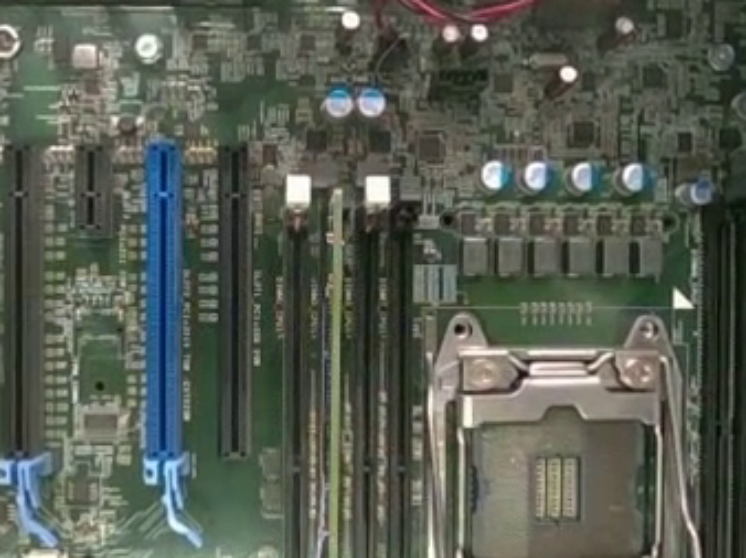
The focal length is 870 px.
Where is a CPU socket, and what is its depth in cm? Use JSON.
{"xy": [561, 530], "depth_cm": 26.0}
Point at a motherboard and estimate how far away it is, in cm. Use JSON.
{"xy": [212, 320], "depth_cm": 26.0}
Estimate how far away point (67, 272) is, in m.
0.259
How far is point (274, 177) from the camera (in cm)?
26.0
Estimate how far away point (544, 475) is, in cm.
26.0
